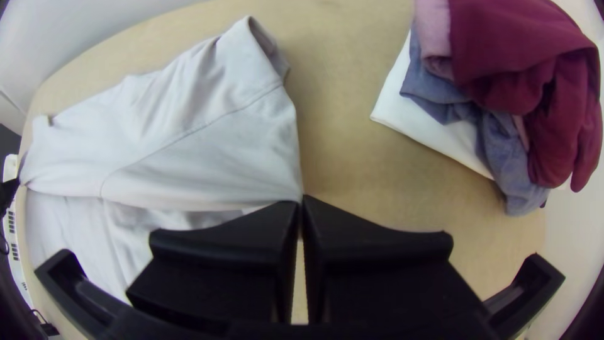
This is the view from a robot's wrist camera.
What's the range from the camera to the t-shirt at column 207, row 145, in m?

Approximately 0.149 m.

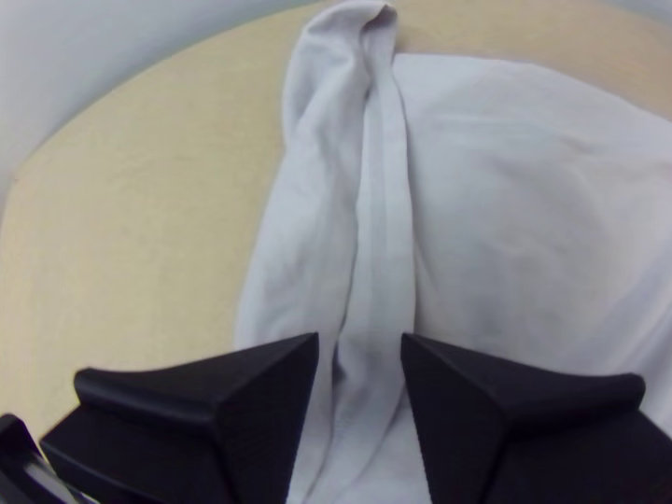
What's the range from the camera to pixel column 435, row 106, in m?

Approximately 0.173 m.

